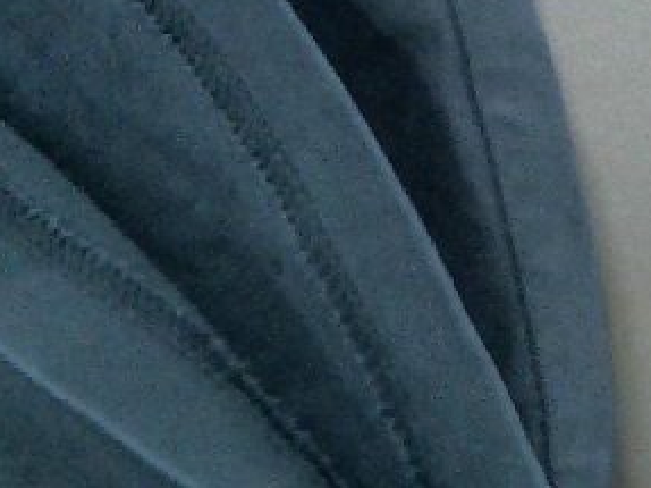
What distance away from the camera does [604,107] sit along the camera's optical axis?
18.6 cm

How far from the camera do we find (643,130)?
18.5 cm

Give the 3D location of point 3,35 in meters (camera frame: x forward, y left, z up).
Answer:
(0.189, 0.056, 0.037)

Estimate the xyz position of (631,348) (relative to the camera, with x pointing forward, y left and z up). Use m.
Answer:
(0.189, -0.056, -0.019)

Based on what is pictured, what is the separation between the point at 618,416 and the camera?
191 mm

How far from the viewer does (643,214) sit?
18.7cm

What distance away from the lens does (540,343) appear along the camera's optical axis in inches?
7.26

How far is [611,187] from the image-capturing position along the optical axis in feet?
0.615

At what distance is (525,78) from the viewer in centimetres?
18.4

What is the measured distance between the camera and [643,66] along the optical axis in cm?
18.4

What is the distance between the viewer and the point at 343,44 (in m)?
0.189

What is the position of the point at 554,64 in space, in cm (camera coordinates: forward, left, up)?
(18.8, -4.2, 3.3)
